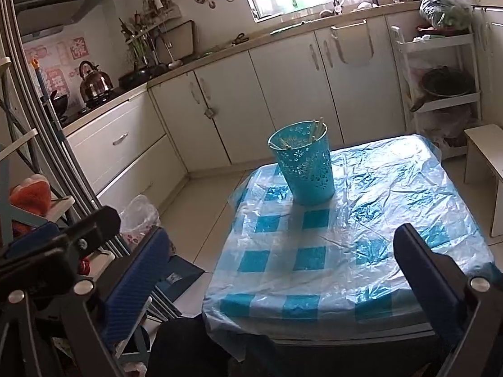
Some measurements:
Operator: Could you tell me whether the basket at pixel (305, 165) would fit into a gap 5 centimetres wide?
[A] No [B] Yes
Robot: [A]
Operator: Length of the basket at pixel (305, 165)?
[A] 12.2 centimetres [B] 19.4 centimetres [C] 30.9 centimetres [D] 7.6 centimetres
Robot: [B]
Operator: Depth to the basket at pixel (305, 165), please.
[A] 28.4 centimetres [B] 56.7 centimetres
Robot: [B]
